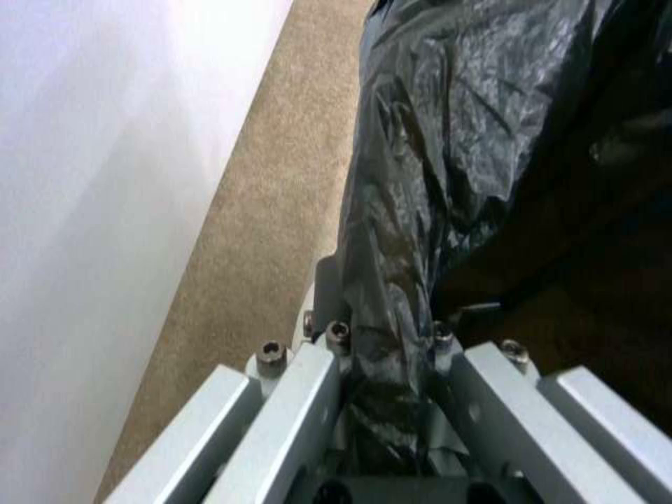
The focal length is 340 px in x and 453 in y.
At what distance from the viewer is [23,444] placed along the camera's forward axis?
0.18m

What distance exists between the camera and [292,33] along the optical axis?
0.62 metres

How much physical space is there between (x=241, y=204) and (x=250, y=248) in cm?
5.1

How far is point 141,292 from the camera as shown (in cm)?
28.3

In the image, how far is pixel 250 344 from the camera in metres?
0.38

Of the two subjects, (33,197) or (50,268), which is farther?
(50,268)

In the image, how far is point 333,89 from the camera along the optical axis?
1.933 ft

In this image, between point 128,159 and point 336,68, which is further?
point 336,68

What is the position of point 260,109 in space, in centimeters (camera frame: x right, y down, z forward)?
(-11.6, -16.3, 52.5)

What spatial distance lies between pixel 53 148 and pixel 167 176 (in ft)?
0.41

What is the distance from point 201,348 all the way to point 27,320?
0.676ft

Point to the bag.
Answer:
(449, 141)

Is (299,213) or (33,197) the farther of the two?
(299,213)

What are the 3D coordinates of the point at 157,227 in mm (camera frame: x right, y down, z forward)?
(-150, -15, 286)

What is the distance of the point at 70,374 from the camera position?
0.21 metres

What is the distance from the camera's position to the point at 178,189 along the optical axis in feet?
1.02

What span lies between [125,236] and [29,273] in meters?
0.08

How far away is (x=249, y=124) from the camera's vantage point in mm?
508
